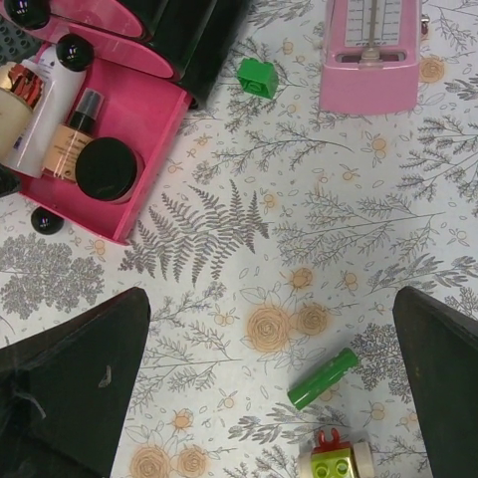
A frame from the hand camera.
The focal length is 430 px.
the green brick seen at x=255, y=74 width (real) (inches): 1.6
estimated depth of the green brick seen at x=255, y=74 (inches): 16.1
